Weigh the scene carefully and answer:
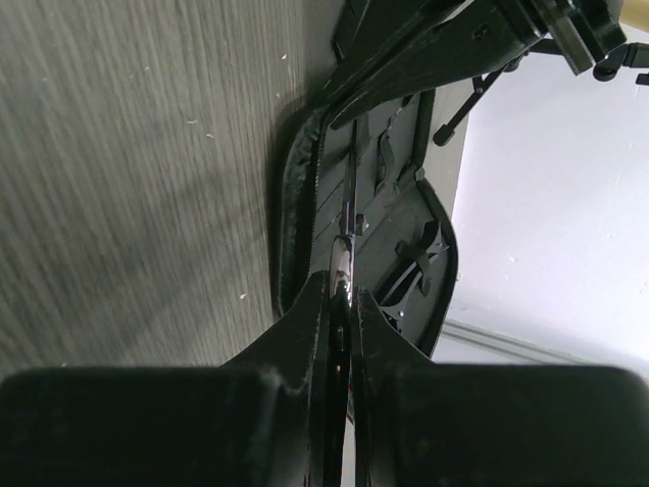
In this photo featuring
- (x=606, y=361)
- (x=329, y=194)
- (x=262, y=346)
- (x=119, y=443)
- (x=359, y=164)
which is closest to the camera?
(x=119, y=443)

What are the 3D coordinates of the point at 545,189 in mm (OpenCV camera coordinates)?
(353, -86, 681)

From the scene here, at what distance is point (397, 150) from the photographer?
0.311 metres

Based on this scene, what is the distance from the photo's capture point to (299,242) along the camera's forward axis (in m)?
0.203

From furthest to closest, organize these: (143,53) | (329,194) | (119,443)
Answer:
(329,194)
(143,53)
(119,443)

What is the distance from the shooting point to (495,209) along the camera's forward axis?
2.413 ft

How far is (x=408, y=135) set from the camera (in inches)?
12.93

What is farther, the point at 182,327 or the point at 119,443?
the point at 182,327

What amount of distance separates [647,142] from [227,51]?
660mm

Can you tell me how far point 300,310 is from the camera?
0.357ft

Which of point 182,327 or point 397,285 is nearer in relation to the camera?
point 182,327

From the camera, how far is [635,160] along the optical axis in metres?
0.602

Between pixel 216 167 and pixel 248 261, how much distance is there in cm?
4.6

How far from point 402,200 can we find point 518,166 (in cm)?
43.7

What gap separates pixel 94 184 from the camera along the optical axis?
11.0 centimetres

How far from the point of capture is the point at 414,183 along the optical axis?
0.346 metres

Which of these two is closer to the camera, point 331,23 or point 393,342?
point 393,342

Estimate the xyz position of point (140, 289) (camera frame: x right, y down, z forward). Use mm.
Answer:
(-54, 13, 132)

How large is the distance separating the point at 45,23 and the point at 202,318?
0.335ft

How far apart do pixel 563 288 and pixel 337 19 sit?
71.7 cm

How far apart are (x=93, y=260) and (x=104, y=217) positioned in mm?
11

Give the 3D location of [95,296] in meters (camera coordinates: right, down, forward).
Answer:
(-0.059, 0.014, 0.118)

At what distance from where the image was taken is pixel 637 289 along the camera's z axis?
69.3 cm
